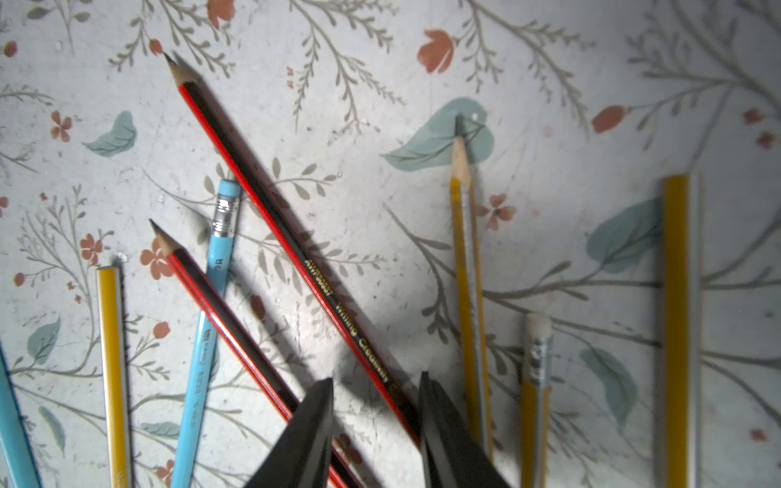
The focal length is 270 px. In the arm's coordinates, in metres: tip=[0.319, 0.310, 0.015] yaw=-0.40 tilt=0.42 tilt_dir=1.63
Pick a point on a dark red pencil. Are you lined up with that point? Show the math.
Dark red pencil: pixel (210, 300)
Spot straight below the gripper: (381, 391)
Gap right in the image ~ -0.060 m
Gap up in the image ~ 0.030 m
Image right, in the arm's axes = (cos(yaw), sin(yaw)) = (cos(-0.40), sin(-0.40)) = (0.921, -0.389)
Image up, in the arm's axes = (-sin(yaw), cos(yaw)) = (0.389, 0.921)
Move = gap right * image right + gap up * image up = -0.060 * (0.921, -0.389) + 0.030 * (0.389, 0.921) = (-0.044, 0.051) m
New position = tip + move = (0.319, 0.310) + (-0.044, 0.051) = (0.275, 0.361) m
Length of the move = sqrt((-0.044)**2 + 0.051**2) = 0.067 m
Lined up (within 0.02 m)? 0.067 >= 0.02, so no
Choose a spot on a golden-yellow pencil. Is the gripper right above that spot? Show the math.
Golden-yellow pencil: pixel (110, 278)
Spot straight below the gripper: (381, 391)
Gap right in the image ~ -0.116 m
Gap up in the image ~ 0.032 m
Image right, in the arm's axes = (cos(yaw), sin(yaw)) = (cos(-0.40), sin(-0.40)) = (0.921, -0.389)
Image up, in the arm's axes = (-sin(yaw), cos(yaw)) = (0.389, 0.921)
Move = gap right * image right + gap up * image up = -0.116 * (0.921, -0.389) + 0.032 * (0.389, 0.921) = (-0.094, 0.075) m
New position = tip + move = (0.319, 0.310) + (-0.094, 0.075) = (0.225, 0.385) m
Length of the move = sqrt((-0.094)**2 + 0.075**2) = 0.120 m
Lined up (within 0.02 m)? 0.120 >= 0.02, so no
